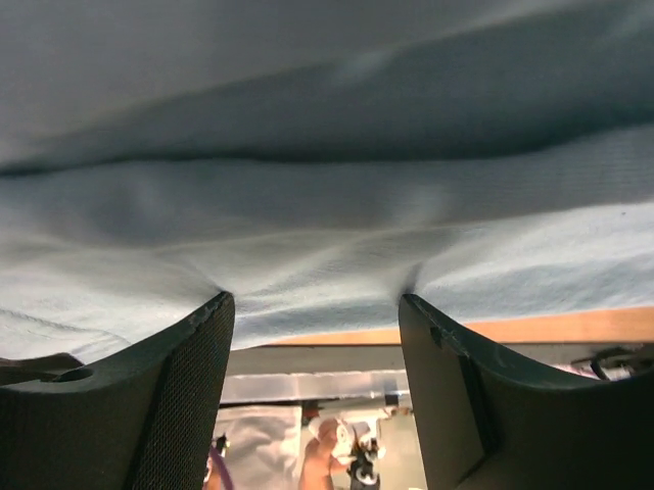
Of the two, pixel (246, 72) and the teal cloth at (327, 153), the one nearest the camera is pixel (246, 72).
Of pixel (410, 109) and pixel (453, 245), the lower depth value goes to pixel (410, 109).
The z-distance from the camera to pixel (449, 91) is 8.4 cm.
